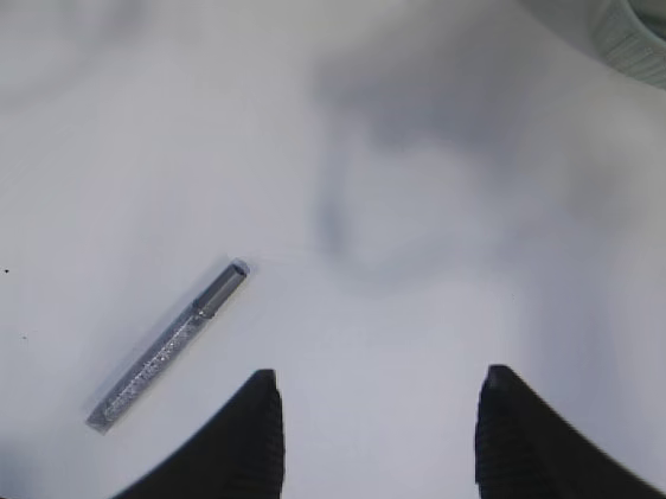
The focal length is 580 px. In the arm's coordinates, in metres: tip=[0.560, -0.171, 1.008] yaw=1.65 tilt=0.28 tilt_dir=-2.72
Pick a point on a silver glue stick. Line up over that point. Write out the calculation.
Silver glue stick: at (167, 346)
Spot straight below the gripper: (405, 246)
Offset right in the picture ≈ -0.136 m
Offset up in the picture ≈ -0.057 m
Picture right, in the arm's axes = (cos(yaw), sin(yaw)) = (cos(1.65), sin(1.65)) = (-0.079, 0.997)
Picture up, in the arm's axes = (-sin(yaw), cos(yaw)) = (-0.997, -0.079)
Move = offset right × picture right + offset up × picture up = -0.136 × (-0.079, 0.997) + (-0.057) × (-0.997, -0.079) = (0.068, -0.131) m
New position = tip + move = (0.560, -0.171) + (0.068, -0.131) = (0.628, -0.302) m
Length of the move = √(0.068² + (-0.131)²) = 0.148 m
Lined up before the move (within 0.02 m)? 0.148 ≥ 0.02, so no
